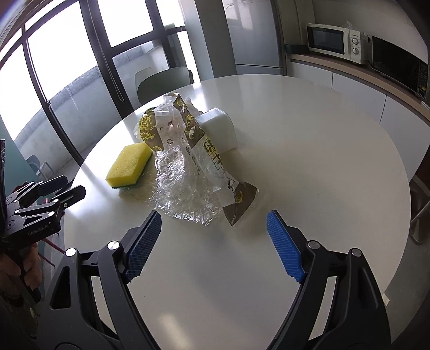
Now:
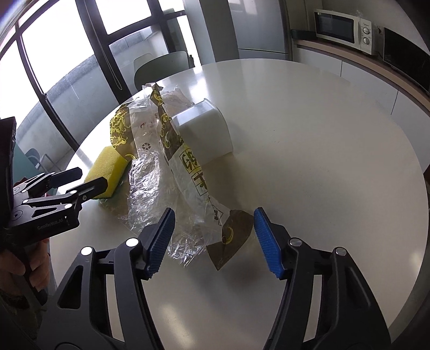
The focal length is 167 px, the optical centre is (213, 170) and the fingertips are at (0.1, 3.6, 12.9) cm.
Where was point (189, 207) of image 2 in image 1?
[207, 182]
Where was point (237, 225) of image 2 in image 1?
[245, 190]
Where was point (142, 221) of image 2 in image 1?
[166, 197]
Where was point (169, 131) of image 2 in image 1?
[193, 127]
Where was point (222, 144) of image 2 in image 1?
[230, 141]
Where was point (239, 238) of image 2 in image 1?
[247, 199]
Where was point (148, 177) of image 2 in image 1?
[173, 163]
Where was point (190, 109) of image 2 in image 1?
[205, 113]
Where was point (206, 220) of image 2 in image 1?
[222, 188]
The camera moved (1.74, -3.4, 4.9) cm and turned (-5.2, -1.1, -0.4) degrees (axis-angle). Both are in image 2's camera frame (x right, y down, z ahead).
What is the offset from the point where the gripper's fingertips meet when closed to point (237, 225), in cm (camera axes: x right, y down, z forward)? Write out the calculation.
In image 1: (245, 190)
Lens distortion: small
With the camera's turn undone = (245, 190) rotated by (5.2, 1.1, 0.4) degrees = (248, 175)
Shift in y = 175 − 225 = -50 px
Pixels from centre = 175 − 170 = 5 px
Depth = (focal length × move down − pixels from centre × move ahead) ÷ shift = (167 × (-3.4) − 5 × 4.9) ÷ (-50) = (-567.8 − 24.5) ÷ (-50) = -592.3 ÷ (-50) = 11.8 cm
Right of the camera ≈ 1.7 cm
Down from the camera ≈ 4.1 cm
From the fingertips = (right, down, depth) − fingertips = (1.7, 4.1, 11.8) − (0.1, 3.6, 12.9) = (1.6, 0.5, -1.1) cm
If I closed now, would that point be between the fingertips? yes
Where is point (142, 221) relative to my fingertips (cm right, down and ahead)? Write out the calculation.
In image 1: (166, 197)
Lens distortion: too large to triangulate
Estimated depth ≈ 14.1 cm
Right of the camera ≈ -6.7 cm
Down from the camera ≈ 4.8 cm
From the fingertips = (right, down, depth) − fingertips = (-6.7, 4.8, 14.1) − (0.1, 3.6, 12.9) = (-6.8, 1.2, 1.2) cm
If I closed now, would that point be between the fingertips? no
